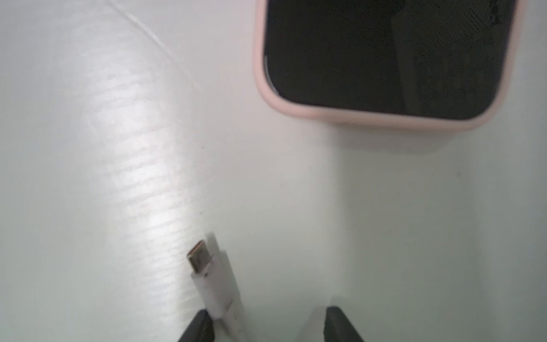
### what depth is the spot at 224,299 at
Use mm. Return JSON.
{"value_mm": 95}

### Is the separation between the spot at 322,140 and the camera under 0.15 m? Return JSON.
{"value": true}

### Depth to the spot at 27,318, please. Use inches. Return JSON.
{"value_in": 3.6}

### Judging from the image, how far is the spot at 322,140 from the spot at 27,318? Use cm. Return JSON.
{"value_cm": 11.7}

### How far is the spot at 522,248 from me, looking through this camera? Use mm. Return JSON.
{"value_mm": 104}

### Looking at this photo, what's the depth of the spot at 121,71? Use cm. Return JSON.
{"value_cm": 8.4}

